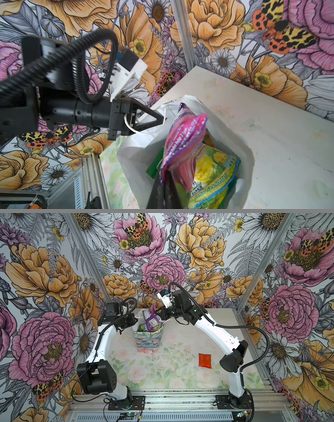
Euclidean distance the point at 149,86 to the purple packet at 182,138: 55.8cm
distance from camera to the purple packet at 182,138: 8.6cm
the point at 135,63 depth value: 20.9cm
